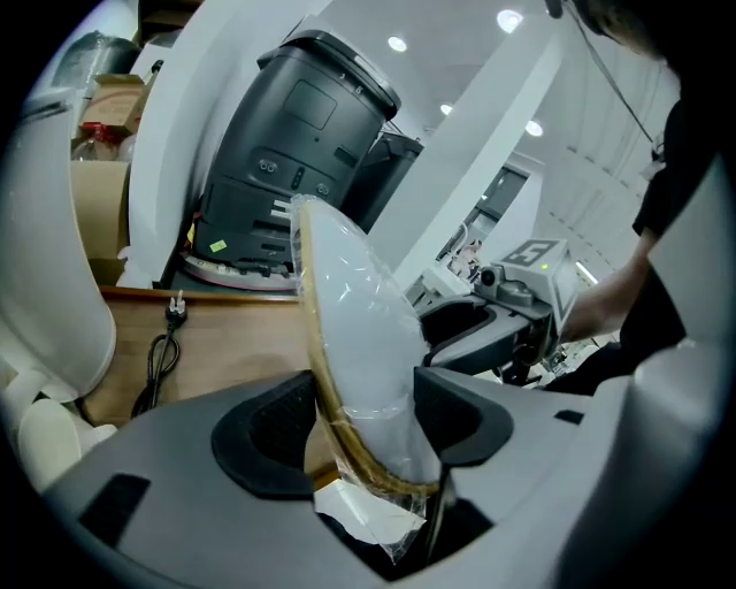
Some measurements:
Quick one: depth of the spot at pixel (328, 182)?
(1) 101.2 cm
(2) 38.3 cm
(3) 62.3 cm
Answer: 3
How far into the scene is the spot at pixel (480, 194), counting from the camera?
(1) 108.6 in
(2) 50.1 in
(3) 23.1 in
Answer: 3
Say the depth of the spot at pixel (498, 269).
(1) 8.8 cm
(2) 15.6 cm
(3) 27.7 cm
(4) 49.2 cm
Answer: 2
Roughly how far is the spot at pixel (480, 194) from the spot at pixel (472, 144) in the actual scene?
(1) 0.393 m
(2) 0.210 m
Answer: 2
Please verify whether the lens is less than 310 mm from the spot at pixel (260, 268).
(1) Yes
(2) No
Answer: 2
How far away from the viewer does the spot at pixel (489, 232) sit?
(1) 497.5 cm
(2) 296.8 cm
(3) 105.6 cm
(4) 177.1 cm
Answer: 1
